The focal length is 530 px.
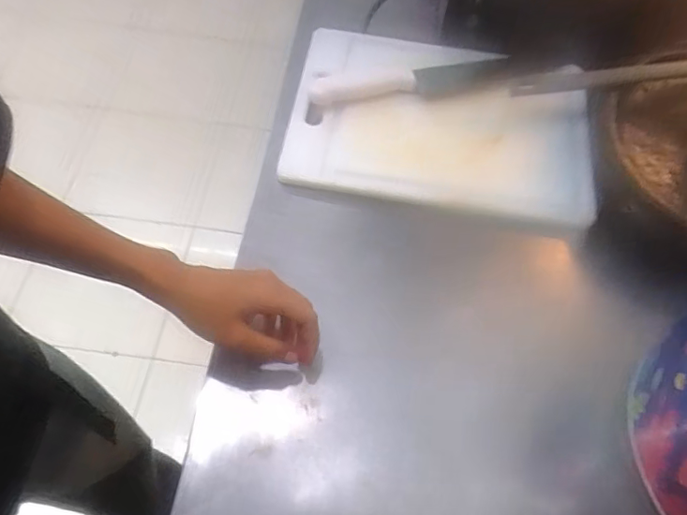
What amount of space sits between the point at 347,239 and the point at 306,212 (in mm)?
54

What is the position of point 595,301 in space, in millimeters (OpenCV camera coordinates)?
(270, 47, 566)

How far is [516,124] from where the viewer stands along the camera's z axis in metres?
0.594

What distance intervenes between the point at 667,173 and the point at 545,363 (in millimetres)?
239

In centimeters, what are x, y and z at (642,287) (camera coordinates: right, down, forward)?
(30.8, 3.1, 54.3)

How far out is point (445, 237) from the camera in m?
0.573

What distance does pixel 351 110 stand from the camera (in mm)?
615

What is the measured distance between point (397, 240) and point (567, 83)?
0.824ft

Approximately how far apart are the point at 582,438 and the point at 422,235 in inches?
11.81

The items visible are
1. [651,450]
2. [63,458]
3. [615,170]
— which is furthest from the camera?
[63,458]

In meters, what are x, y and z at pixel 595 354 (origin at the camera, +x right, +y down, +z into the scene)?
(0.278, 0.107, 0.582)

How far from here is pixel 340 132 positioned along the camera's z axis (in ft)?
1.982

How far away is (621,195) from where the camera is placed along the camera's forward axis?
1.775ft

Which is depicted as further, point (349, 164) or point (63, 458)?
point (63, 458)

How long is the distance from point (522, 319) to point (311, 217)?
0.259 m

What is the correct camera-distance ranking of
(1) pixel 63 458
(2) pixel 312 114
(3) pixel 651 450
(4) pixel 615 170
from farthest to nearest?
(1) pixel 63 458
(2) pixel 312 114
(4) pixel 615 170
(3) pixel 651 450

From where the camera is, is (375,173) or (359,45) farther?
(359,45)

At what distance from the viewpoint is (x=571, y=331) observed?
581 mm

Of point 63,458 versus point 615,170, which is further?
point 63,458

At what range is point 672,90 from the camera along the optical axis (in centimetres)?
56.5

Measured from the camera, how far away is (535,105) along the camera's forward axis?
0.591 m

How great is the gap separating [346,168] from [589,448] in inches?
16.63

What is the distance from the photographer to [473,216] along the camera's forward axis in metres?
0.570
